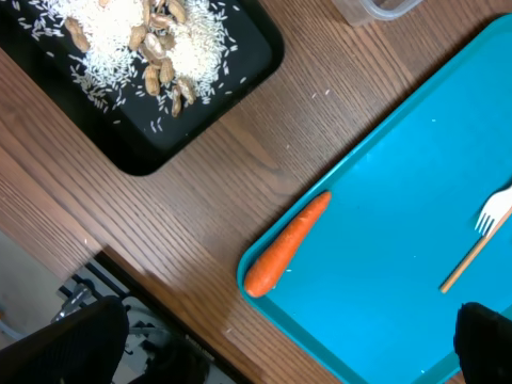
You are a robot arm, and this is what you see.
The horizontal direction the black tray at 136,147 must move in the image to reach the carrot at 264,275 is right.
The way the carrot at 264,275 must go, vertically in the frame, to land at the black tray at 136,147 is up.
